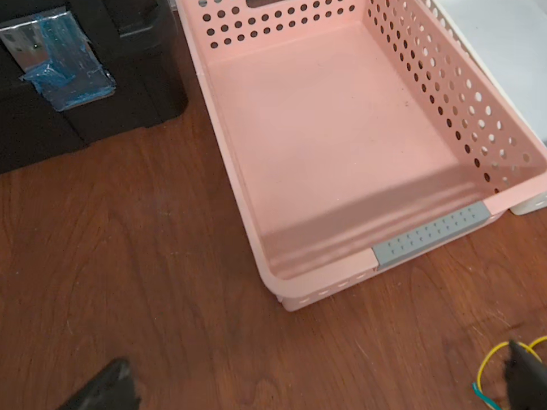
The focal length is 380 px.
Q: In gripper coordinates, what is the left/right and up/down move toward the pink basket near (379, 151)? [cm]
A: right by 5.2; down by 7.5
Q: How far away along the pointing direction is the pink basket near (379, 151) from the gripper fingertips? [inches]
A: 10.1
